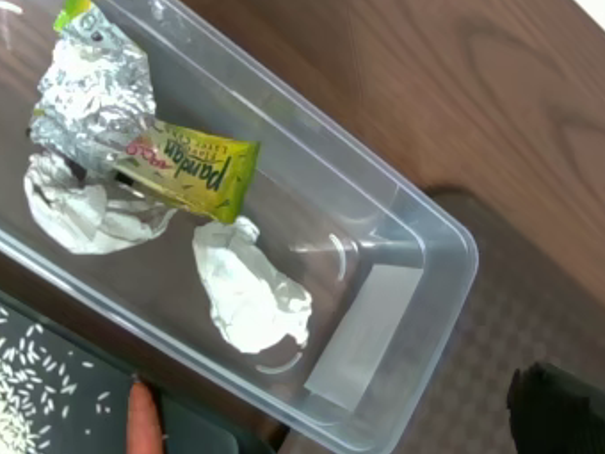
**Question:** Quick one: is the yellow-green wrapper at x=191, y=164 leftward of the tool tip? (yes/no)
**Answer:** yes

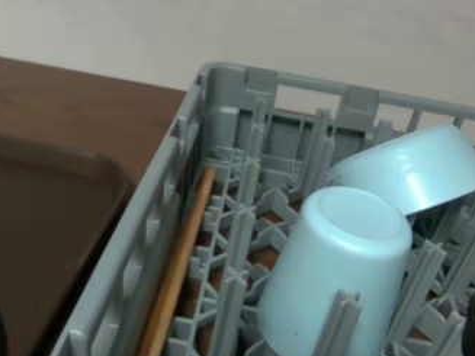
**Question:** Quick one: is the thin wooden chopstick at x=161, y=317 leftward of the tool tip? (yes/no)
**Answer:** yes

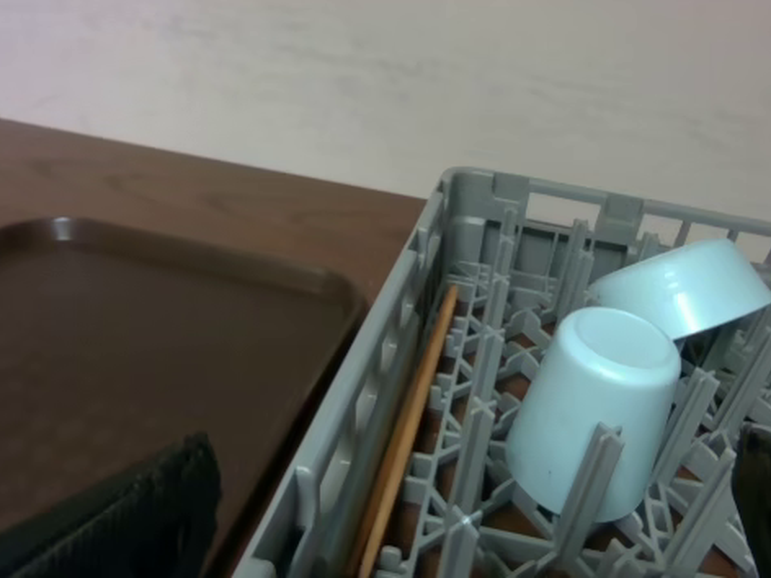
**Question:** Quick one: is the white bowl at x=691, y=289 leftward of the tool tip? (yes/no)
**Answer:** no

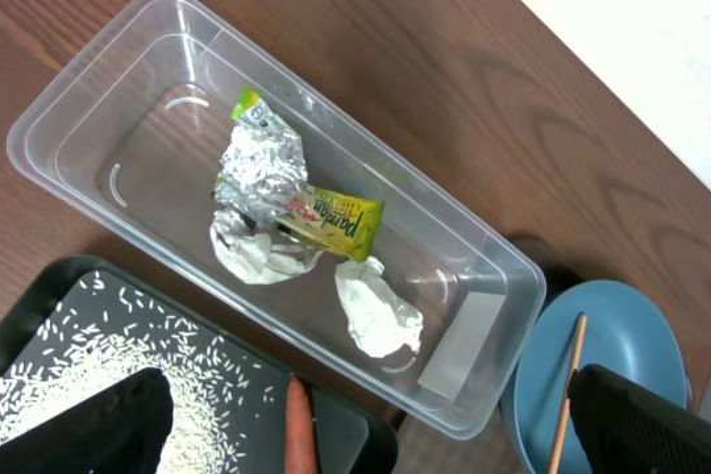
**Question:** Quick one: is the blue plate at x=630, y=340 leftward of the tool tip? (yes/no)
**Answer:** no

